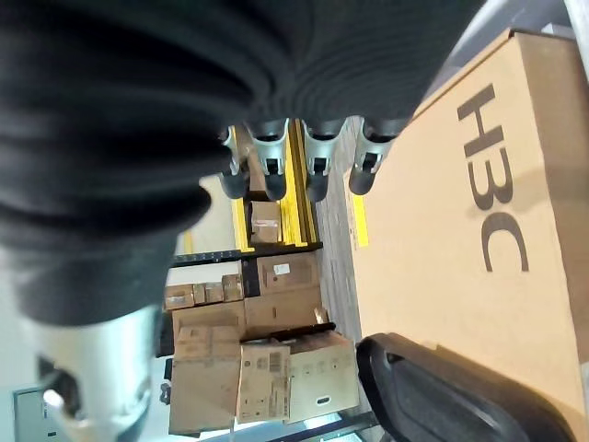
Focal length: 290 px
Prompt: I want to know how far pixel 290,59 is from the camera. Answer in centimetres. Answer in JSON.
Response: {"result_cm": 6.8}

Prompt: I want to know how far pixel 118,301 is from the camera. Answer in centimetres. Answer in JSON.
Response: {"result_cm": 6.4}

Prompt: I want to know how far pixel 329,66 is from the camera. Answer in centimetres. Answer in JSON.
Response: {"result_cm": 7.4}

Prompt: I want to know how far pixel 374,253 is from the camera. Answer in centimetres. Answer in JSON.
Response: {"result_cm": 55.1}

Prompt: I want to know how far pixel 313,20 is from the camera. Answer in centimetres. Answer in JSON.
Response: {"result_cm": 6.1}

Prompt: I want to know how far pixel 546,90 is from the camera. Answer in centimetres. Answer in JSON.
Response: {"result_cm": 24.5}

